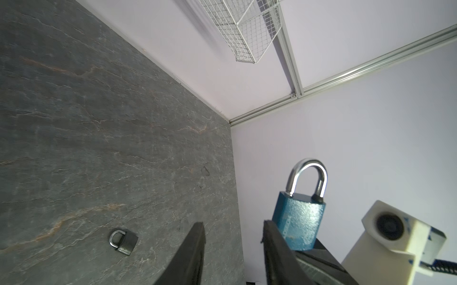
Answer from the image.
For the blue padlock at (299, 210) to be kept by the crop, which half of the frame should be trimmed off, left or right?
left
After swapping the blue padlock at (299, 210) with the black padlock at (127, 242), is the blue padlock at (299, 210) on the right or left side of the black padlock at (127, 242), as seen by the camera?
left
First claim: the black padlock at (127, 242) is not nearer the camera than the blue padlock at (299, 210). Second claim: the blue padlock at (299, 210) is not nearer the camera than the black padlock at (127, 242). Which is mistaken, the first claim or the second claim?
the second claim
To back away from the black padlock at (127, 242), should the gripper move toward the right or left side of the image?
right
